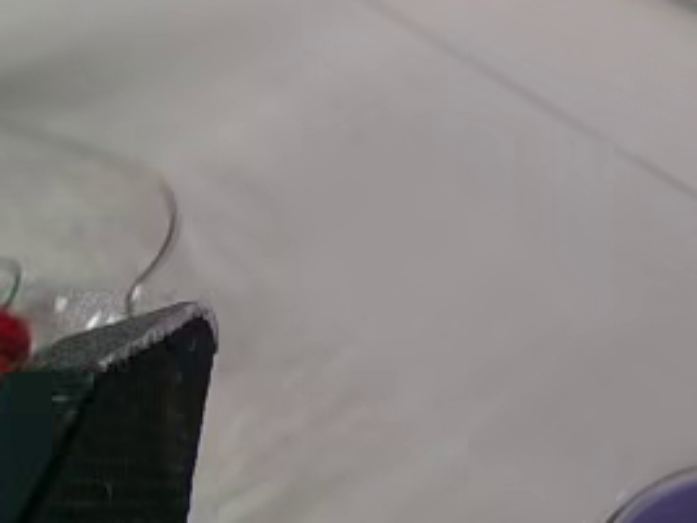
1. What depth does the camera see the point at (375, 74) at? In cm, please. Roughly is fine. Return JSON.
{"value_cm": 49}
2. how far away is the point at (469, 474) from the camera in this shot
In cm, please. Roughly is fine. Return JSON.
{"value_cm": 32}
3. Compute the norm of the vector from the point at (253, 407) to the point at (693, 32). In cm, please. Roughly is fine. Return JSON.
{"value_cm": 29}
